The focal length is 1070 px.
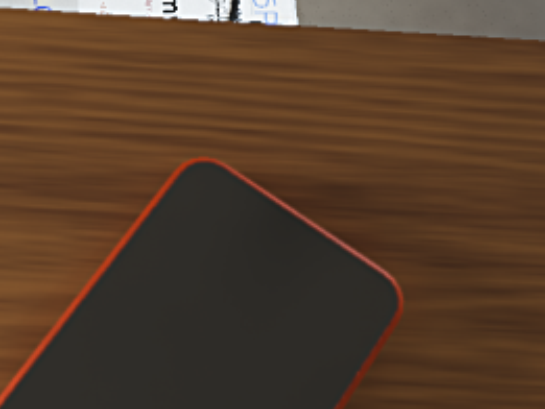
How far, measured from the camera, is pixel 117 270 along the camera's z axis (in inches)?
11.04

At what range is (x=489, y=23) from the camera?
201.2 cm

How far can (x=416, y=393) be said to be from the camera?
0.958 feet

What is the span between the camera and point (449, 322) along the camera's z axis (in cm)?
30.1

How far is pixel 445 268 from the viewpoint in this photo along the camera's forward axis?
307mm
